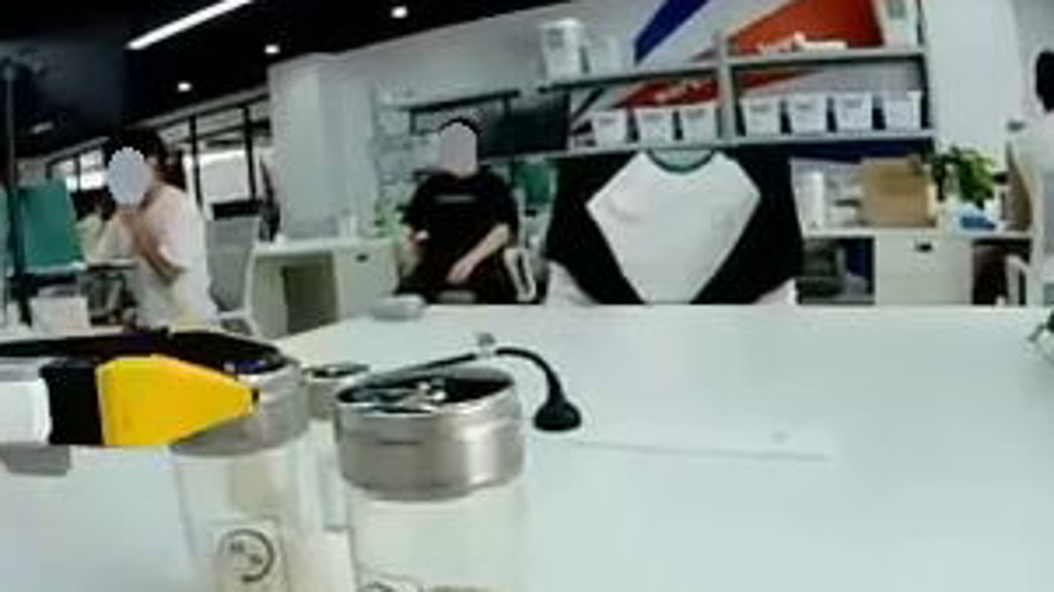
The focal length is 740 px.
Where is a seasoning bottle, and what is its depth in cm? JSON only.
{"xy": [425, 439], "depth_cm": 18.9}
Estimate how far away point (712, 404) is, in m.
0.567
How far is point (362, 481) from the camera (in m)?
0.195
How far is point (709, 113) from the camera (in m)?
4.712
